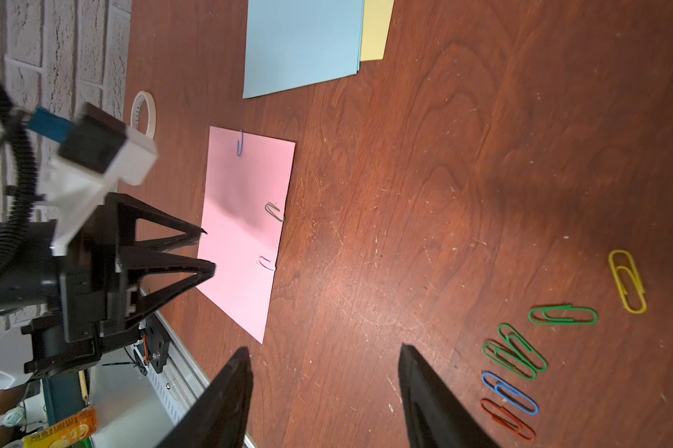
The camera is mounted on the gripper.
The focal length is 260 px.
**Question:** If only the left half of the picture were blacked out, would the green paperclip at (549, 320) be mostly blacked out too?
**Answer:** no

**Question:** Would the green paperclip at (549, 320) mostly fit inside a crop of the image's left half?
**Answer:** no

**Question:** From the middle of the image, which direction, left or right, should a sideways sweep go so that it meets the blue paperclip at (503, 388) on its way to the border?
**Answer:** right

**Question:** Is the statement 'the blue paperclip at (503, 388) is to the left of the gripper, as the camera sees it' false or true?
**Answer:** false

